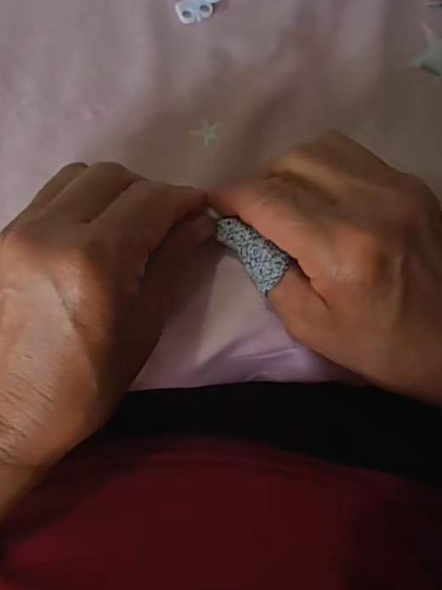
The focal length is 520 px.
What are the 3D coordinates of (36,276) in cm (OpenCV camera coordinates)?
(-6.3, -0.7, 17.3)

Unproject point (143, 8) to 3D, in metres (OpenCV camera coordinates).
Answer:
(-0.039, -0.145, 0.249)

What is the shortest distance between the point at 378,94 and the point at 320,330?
138 mm

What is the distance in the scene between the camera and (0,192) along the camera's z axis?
0.239 metres

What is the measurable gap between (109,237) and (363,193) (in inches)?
3.85

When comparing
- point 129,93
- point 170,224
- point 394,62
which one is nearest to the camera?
point 170,224

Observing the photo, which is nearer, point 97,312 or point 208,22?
point 97,312

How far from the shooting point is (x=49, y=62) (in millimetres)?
241

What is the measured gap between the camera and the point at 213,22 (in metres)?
0.255

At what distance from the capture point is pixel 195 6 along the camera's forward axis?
253 millimetres

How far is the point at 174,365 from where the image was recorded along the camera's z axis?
0.848ft

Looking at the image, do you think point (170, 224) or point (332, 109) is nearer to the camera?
point (170, 224)

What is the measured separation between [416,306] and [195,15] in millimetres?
178

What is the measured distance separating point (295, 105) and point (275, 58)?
0.086ft

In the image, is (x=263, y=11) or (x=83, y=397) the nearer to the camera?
(x=83, y=397)

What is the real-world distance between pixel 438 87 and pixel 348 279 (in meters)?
0.157

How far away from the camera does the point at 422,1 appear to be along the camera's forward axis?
0.907 ft

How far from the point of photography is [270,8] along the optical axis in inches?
10.19

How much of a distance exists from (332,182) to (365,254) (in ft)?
0.119

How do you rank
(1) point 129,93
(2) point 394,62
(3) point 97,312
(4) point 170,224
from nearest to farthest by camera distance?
(3) point 97,312, (4) point 170,224, (1) point 129,93, (2) point 394,62

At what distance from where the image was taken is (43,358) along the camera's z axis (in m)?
0.185

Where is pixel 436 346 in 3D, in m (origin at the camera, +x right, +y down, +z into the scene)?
(0.084, 0.019, 0.211)

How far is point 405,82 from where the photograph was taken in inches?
10.87
